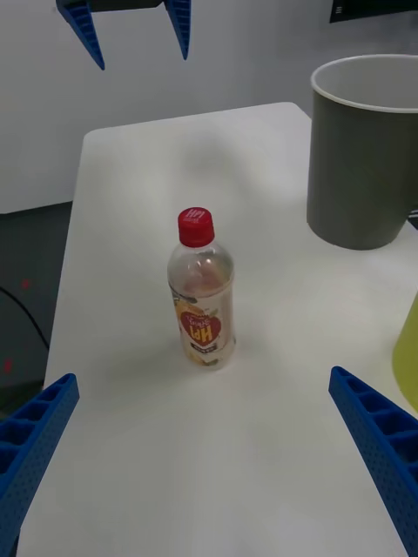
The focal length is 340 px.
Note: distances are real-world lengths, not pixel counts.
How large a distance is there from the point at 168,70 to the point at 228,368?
1.655 m

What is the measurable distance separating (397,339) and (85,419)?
0.377 metres

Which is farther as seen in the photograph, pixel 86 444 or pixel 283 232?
pixel 283 232

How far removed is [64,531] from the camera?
31.2cm

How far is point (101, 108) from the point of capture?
5.502 feet

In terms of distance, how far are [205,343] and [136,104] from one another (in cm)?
166.5

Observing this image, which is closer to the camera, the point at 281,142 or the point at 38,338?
the point at 281,142

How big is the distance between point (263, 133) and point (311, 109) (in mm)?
1305

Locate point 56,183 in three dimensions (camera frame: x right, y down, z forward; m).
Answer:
(-0.836, -0.547, 1.905)

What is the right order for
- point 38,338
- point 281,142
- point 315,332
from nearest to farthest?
point 315,332 < point 281,142 < point 38,338

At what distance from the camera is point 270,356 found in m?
0.433

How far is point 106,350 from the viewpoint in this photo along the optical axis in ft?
1.471

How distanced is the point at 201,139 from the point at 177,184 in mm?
216

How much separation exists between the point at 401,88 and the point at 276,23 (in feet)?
4.597

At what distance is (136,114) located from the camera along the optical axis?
173.9 cm

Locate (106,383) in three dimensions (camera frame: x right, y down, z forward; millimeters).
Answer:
(-120, 125, 415)

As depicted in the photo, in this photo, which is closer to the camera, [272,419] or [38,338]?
[272,419]

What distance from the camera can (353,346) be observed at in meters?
0.433

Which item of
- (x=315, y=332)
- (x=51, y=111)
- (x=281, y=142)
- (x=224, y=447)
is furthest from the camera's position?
(x=51, y=111)

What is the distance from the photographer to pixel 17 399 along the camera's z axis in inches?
41.39

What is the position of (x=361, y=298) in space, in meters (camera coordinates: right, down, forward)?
(0.223, 0.025, 0.486)

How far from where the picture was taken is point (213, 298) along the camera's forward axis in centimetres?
33.0

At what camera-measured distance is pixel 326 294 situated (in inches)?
19.52
